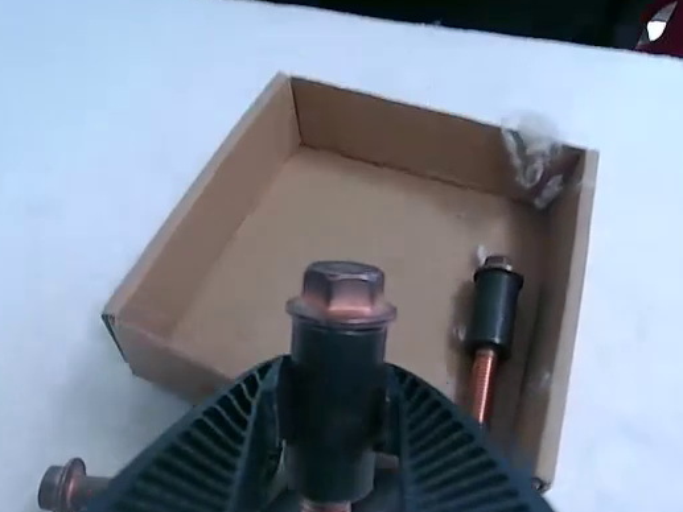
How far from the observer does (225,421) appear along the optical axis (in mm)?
104

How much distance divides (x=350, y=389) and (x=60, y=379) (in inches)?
7.28

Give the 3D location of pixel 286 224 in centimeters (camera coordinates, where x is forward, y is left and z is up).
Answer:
(30.1, 2.8, 1.6)

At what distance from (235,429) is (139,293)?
13.6cm

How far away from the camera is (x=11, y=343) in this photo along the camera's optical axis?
26.6 cm

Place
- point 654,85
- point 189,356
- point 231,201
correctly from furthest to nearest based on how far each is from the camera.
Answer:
point 654,85 > point 231,201 > point 189,356

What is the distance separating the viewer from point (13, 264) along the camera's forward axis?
0.964 feet

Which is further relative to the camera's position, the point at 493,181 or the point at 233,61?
the point at 233,61

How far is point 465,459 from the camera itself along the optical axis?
0.093 m

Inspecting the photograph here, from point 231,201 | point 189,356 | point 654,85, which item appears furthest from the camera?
point 654,85

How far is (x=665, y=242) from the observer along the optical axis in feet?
0.962

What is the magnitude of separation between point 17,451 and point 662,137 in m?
0.360

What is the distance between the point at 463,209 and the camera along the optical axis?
1.001ft

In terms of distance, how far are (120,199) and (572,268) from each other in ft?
0.745

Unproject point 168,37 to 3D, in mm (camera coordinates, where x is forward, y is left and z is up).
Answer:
(414, 117, 148)

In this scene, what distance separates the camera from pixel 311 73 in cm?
38.5

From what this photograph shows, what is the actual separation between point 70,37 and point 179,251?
0.251 m

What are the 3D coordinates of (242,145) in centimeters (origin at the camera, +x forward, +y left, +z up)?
(27.4, 4.5, 5.0)

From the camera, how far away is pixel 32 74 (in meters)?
0.389

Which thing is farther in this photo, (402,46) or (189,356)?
(402,46)

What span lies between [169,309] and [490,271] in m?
0.138

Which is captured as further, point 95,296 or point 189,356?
point 95,296

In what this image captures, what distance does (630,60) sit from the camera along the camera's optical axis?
1.272 feet
